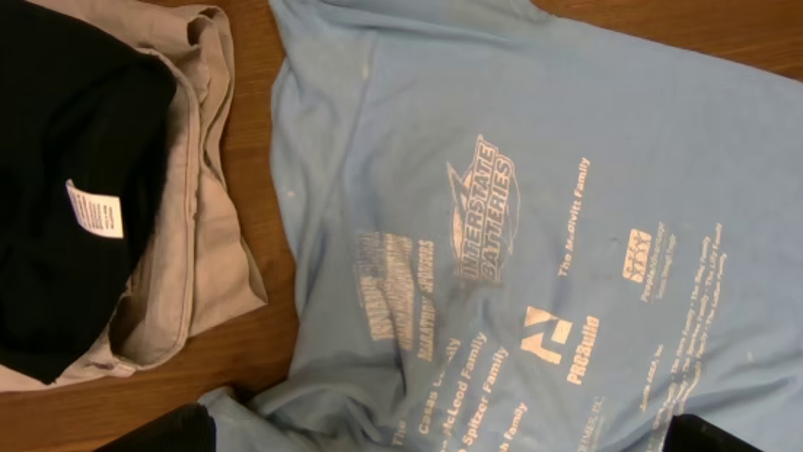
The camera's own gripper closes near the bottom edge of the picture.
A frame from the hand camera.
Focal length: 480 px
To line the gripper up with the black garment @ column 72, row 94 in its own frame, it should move 8.5 inches left and 1.6 inches up.
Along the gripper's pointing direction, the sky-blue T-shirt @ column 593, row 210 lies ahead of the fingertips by 11.7 inches.
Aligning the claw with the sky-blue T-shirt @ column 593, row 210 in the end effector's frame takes 4.9 inches right and 2.4 inches down.
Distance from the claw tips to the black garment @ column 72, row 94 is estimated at 12.2 inches.
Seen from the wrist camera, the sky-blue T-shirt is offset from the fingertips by 4.9 inches right.
